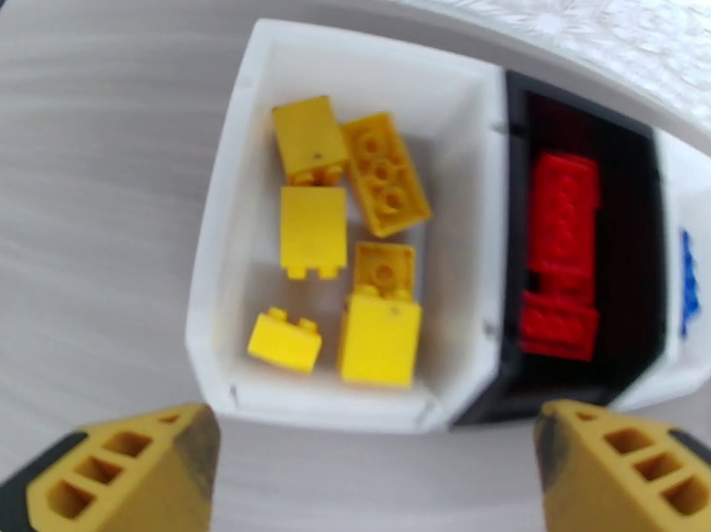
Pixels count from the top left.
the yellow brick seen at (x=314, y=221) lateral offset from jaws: 1 inch to the left
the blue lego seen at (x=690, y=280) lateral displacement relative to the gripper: 9 inches to the right
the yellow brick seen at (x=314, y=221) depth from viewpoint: 8 inches
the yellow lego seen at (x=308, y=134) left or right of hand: left
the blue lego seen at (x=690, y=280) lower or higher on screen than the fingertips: higher
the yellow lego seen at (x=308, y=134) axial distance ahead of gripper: 6 inches
